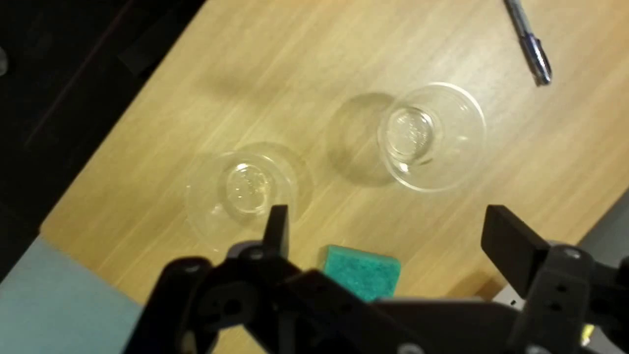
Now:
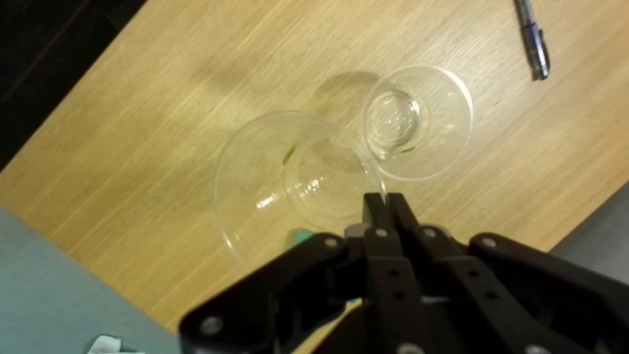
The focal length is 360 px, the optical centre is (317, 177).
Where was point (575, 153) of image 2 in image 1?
[586, 151]
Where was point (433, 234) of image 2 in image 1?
on the gripper
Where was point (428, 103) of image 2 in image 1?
[440, 116]
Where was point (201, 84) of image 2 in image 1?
[228, 118]
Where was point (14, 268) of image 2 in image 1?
[50, 308]
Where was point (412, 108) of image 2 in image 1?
[425, 122]
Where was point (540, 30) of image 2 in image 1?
[538, 40]
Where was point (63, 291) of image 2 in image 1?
[97, 327]
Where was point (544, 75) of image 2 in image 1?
[547, 81]
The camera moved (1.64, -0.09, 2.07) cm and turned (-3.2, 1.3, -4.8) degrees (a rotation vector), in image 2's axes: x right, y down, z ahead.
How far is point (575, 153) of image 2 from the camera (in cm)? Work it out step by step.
Same point in image 1: (586, 151)
Lens distortion: small
Corrected for the turn = (586, 151) rotated by (3.2, -1.3, 4.8) degrees = (577, 153)
Disparity in x = 577 − 575 = 2 px, too small to triangulate
Depth ≈ 39.3 cm
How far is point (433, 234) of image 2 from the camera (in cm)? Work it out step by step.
Same point in image 1: it moves with the camera, so can't triangulate
Depth ≈ 12.6 cm
